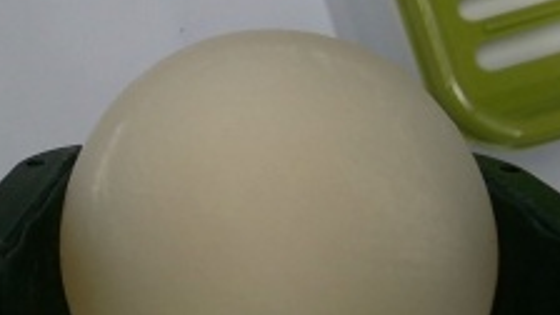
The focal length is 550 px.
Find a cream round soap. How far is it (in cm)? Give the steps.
Position in the image: (278, 248)
Edges: (63, 235), (493, 235)
Apparent size = 493 - 63 = 430 px
True size ~ 6.2 cm
Depth = focal length * true size / apparent size = 550 * 6.2 / 430 = 7.9 cm
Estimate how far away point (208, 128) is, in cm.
7.4
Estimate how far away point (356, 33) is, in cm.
18.5
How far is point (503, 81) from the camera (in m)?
0.173
